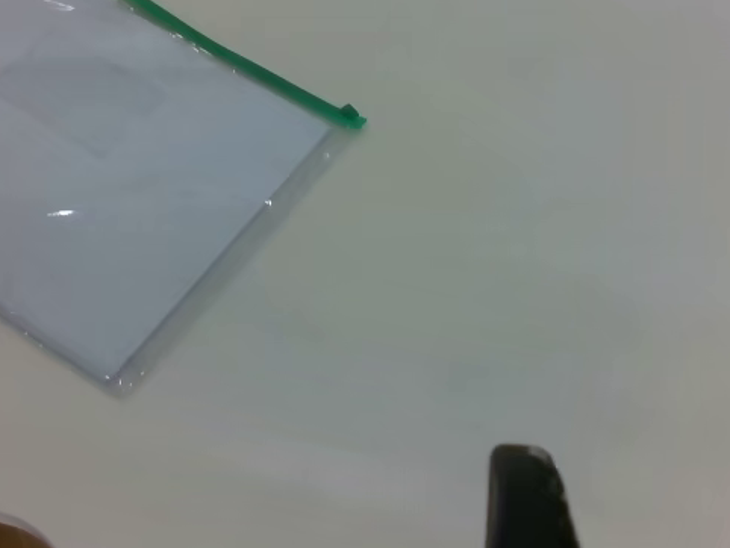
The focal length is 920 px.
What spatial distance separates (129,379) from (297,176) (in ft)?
0.530

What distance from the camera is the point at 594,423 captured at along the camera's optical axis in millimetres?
504

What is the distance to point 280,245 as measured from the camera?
21.12 inches

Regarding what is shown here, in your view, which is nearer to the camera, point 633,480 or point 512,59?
point 633,480

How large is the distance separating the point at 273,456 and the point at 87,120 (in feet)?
0.796

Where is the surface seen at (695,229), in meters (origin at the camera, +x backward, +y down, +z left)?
(-0.578, -0.028, -0.205)

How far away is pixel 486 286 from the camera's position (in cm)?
53.9

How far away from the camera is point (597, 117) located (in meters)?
0.614

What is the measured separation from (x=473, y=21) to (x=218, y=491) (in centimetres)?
37.1

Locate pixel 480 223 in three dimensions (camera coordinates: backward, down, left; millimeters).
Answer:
(-561, -31, -71)

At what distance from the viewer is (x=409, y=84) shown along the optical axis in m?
0.610

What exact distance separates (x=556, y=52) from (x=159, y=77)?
0.270 m

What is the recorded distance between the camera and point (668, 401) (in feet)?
1.691

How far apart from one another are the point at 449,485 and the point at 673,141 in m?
0.286

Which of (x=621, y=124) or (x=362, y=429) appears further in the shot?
(x=621, y=124)

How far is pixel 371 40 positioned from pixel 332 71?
41 mm

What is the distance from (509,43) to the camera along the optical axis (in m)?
0.640

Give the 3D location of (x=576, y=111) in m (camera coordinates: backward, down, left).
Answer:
(-0.615, -0.109, -0.140)

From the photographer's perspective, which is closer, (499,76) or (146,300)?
(146,300)

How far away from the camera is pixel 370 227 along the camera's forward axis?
0.550 meters

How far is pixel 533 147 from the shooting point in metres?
0.595
